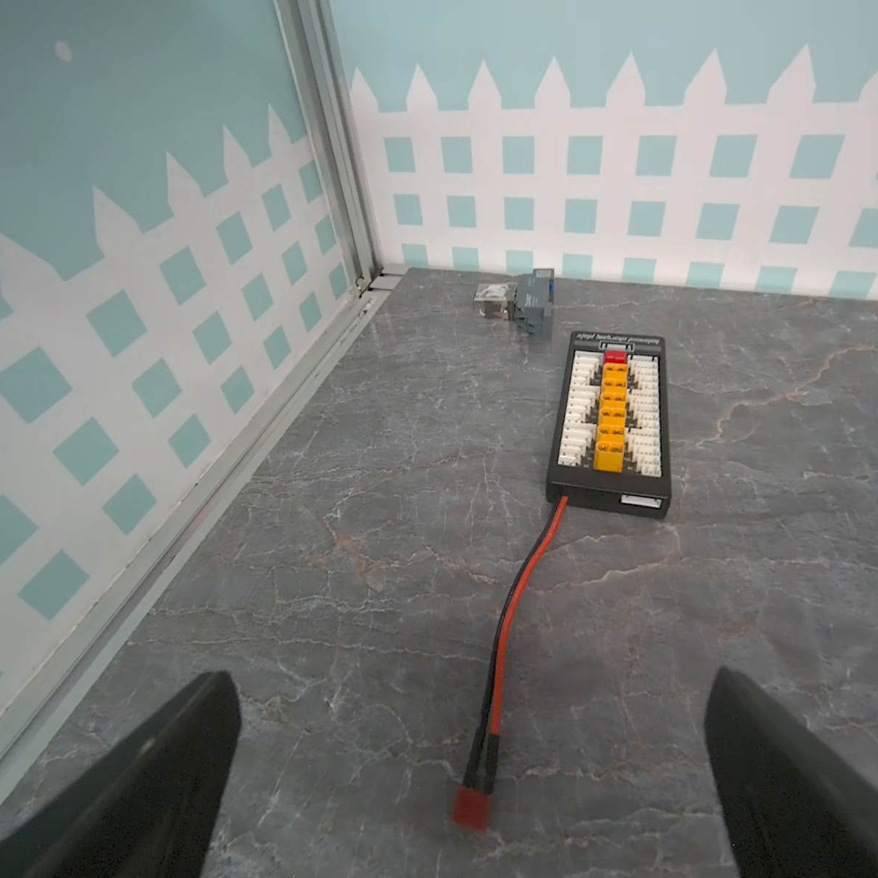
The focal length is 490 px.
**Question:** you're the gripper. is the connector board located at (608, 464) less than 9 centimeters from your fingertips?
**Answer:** no

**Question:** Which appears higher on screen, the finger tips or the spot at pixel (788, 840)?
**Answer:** the finger tips

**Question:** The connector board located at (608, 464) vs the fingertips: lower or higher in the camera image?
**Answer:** higher

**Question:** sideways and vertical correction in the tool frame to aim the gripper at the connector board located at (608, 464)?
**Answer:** right by 8.0 centimeters, down by 5.7 centimeters

